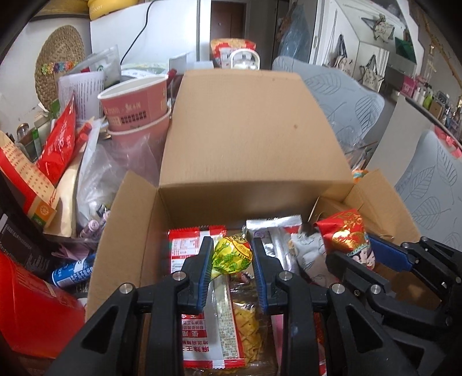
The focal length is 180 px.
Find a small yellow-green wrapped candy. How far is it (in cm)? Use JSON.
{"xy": [231, 253], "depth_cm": 10.5}
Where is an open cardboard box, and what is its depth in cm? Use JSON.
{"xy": [254, 138], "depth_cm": 19.4}
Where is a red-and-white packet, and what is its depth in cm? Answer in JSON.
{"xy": [185, 245], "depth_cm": 15.8}
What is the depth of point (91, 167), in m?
0.128
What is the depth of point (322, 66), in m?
0.418
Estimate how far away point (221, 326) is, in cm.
11.4
